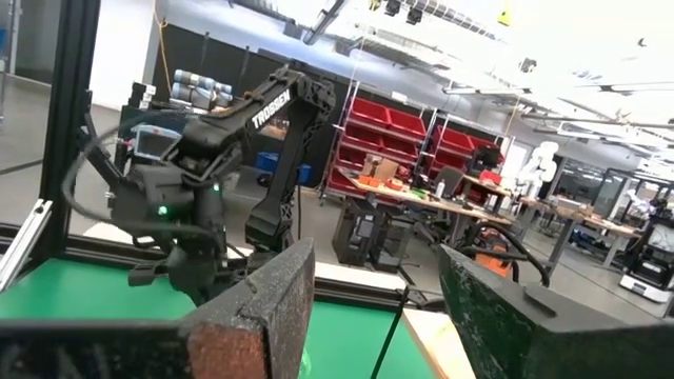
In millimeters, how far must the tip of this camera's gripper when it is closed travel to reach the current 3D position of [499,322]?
46

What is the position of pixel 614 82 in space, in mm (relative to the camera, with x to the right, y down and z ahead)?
(3059, -1202, 3746)

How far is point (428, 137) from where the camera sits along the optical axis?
167.18 inches

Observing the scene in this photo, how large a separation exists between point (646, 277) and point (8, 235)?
5787 millimetres

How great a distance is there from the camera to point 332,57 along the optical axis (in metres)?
4.52

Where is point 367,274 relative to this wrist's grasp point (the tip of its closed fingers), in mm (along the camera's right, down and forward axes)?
(58, 188, 734)

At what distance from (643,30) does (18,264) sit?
4542 millimetres

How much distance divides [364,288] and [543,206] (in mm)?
2975

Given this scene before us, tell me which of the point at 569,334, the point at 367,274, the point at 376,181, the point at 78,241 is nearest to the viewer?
the point at 569,334

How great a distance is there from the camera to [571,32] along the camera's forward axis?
11.367ft

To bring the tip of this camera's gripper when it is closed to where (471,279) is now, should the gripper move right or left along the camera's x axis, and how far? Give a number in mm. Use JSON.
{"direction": "right", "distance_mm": 21}

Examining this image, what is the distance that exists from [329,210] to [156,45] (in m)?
2.56

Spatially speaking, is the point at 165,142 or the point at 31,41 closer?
the point at 165,142

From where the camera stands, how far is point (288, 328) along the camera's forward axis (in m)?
0.07

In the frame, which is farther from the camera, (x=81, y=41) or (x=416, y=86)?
(x=416, y=86)

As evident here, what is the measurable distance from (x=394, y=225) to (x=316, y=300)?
7.294ft

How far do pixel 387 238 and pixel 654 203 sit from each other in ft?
13.04

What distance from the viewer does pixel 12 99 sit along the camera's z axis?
3902 mm

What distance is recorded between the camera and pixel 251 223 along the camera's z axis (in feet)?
2.05

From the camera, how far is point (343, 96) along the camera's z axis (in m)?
4.01

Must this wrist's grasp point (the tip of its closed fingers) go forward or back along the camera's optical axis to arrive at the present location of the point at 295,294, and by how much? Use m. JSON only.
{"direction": "back", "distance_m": 0.030}

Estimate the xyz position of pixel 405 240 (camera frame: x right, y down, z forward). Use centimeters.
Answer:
(56.5, 42.2, 289.0)

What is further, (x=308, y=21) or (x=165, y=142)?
(x=308, y=21)

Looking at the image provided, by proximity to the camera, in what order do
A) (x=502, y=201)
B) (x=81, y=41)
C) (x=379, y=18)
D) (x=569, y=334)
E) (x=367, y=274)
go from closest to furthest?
(x=569, y=334) → (x=81, y=41) → (x=367, y=274) → (x=502, y=201) → (x=379, y=18)

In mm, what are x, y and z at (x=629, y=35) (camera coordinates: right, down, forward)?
(2810, -1508, 3271)

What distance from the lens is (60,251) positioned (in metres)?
0.56

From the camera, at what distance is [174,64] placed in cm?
348.8
